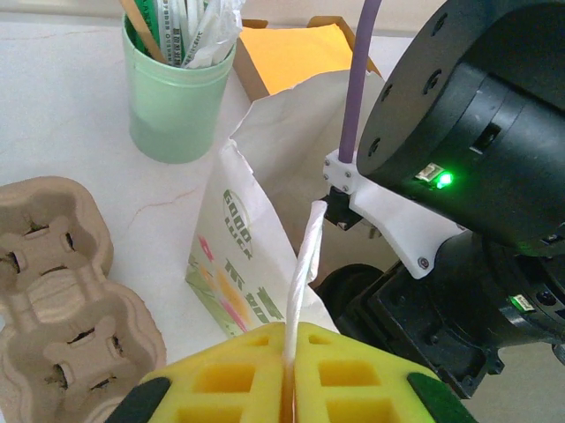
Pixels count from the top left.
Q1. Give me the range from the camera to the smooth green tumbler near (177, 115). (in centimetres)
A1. 35.6 centimetres

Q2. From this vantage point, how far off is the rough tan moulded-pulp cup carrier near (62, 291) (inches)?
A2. 10.6 inches

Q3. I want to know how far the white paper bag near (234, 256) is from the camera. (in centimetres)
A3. 21.0 centimetres

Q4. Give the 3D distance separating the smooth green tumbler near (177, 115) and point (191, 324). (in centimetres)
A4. 21.9 centimetres

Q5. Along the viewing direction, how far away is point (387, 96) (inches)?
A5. 4.7 inches

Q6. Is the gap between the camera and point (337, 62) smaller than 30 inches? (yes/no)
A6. yes

